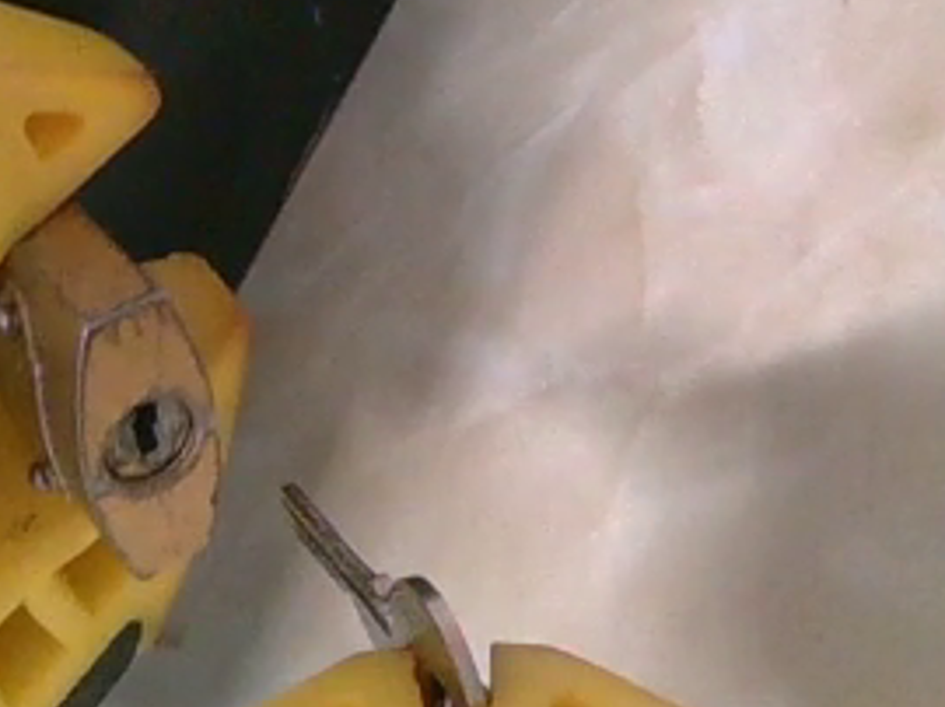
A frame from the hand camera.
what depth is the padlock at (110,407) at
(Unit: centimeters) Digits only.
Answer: 11.3
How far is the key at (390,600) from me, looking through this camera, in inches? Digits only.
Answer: 3.8
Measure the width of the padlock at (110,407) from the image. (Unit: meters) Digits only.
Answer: 0.015
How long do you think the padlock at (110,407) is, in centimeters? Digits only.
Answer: 3.3
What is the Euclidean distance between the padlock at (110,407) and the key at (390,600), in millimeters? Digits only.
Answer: 31
